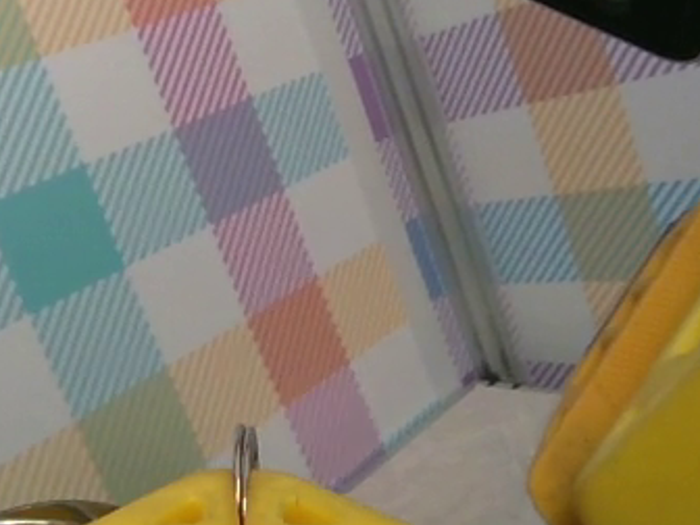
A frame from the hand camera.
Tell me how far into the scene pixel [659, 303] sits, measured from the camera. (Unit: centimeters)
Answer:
14.2 centimeters
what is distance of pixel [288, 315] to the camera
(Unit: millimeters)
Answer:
743 millimeters
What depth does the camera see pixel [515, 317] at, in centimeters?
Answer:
88.1 centimeters
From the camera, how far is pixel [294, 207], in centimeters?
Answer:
75.3 centimeters
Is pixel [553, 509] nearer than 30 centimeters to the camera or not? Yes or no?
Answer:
yes
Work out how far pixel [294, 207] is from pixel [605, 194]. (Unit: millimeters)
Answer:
274 millimeters
